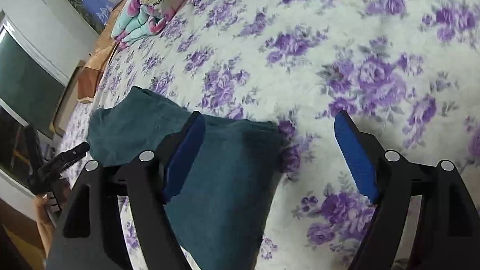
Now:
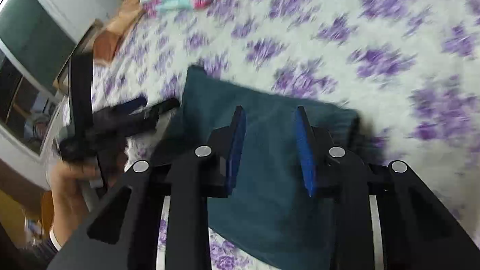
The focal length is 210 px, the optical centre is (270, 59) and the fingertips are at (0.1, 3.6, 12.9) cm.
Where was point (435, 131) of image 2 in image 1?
[352, 106]
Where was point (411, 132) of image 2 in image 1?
[321, 111]
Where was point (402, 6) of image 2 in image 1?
out of view
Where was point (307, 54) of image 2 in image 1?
[229, 53]
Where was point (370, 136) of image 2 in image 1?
[277, 121]
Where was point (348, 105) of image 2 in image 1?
[256, 94]
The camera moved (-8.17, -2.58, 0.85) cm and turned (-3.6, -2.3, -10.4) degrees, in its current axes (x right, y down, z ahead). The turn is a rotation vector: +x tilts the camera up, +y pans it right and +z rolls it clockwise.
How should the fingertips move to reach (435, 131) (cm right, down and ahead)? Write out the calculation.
In image 1: (352, 106)
Lens distortion: too large to triangulate
Estimated depth ≈ 12.8 cm
Right of the camera ≈ 13.9 cm
Down from the camera ≈ 6.0 cm
Offset = (right, down, depth) − fingertips = (13.9, 6.0, 12.8) − (0.1, 3.6, 12.9) = (13.8, 2.4, -0.1) cm
Between the fingers? no
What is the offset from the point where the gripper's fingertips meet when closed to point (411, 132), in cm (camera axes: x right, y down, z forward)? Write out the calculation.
In image 1: (321, 111)
Lens distortion: too large to triangulate
Estimated depth ≈ 13.9 cm
Right of the camera ≈ 11.8 cm
Down from the camera ≈ 6.1 cm
Offset = (right, down, depth) − fingertips = (11.8, 6.1, 13.9) − (0.1, 3.6, 12.9) = (11.7, 2.5, 1.0) cm
Between the fingers? no
